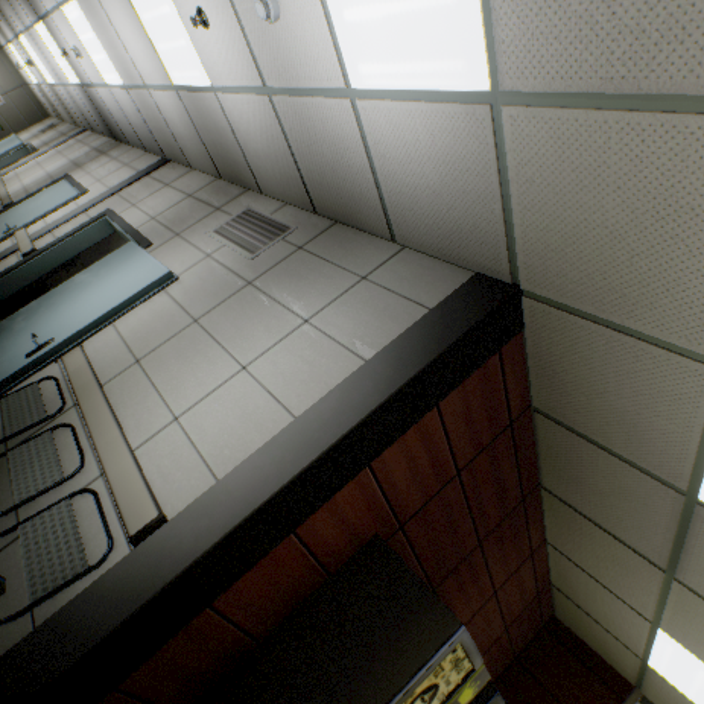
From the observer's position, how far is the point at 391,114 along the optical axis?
2564mm

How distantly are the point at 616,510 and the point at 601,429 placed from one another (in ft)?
2.62

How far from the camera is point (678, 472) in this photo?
256 centimetres

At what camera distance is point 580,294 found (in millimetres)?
2320

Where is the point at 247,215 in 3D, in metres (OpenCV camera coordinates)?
(-1.00, -1.28, 4.54)

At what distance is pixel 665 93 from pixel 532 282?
3.55 ft

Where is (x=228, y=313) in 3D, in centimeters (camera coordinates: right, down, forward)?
(-88, -27, 342)

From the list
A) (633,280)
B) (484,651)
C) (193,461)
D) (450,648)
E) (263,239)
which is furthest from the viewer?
(484,651)

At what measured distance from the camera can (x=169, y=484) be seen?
2432 millimetres

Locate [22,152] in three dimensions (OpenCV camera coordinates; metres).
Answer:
(-8.59, -5.17, 12.38)

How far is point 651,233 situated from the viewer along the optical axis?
6.08 feet

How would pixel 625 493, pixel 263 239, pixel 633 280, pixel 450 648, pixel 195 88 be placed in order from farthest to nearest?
pixel 195 88
pixel 263 239
pixel 625 493
pixel 450 648
pixel 633 280

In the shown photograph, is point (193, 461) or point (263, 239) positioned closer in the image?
point (193, 461)

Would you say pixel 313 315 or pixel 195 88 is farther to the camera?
pixel 195 88

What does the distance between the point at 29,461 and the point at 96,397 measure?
55cm

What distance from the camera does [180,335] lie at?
342 cm

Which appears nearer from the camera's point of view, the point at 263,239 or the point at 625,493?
the point at 625,493

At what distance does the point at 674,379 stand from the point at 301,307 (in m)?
2.05

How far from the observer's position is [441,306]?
2.71 m

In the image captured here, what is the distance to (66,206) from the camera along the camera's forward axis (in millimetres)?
6923

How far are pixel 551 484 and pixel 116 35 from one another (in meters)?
6.23

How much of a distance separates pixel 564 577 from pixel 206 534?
4063 millimetres

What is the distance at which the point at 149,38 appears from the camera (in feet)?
15.0
